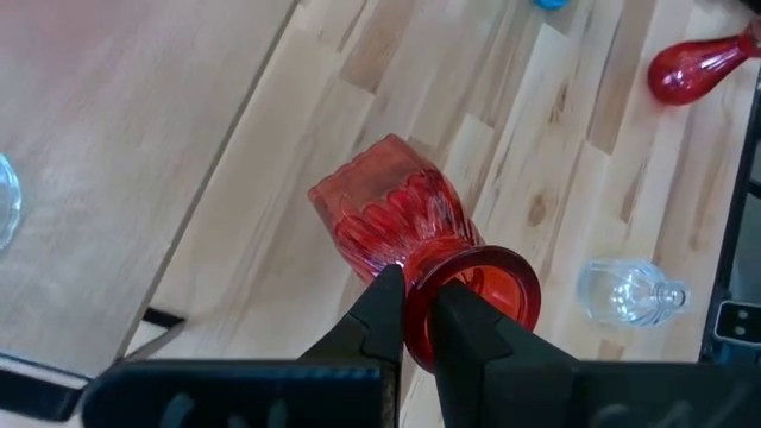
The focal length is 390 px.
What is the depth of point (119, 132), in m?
0.16
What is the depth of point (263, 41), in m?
0.18
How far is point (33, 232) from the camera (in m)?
0.15
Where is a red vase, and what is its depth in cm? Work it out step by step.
Location: (693, 64)
Edges: (700, 40), (715, 86)
Span in the image = sqrt((715 - 700)^2 + (86 - 40)^2) = 48 px
Real span: about 5.1 cm
Distance from the camera = focal length * real span / span in the image = 390 * 5.1 / 48 = 41.4 cm
